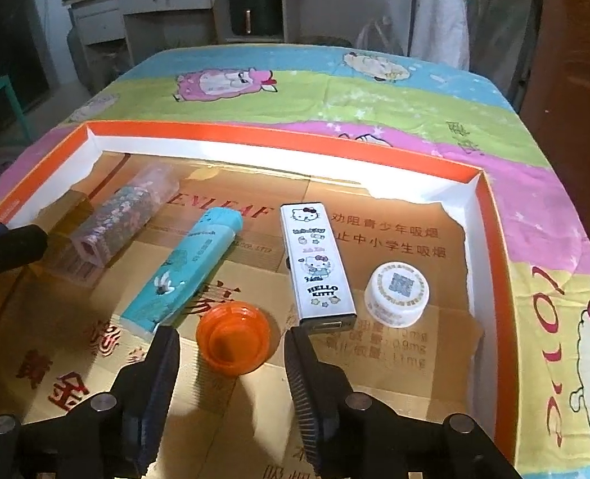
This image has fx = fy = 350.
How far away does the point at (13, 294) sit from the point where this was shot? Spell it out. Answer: sixteen centimetres
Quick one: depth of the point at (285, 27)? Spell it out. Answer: one hundred thirty-three centimetres
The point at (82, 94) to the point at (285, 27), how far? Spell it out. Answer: one hundred fifty-six centimetres
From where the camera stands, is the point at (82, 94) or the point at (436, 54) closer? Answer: the point at (436, 54)
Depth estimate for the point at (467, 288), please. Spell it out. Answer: seventeen centimetres
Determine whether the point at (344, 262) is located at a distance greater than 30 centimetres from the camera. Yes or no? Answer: no
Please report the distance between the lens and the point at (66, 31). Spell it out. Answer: one hundred eighty centimetres
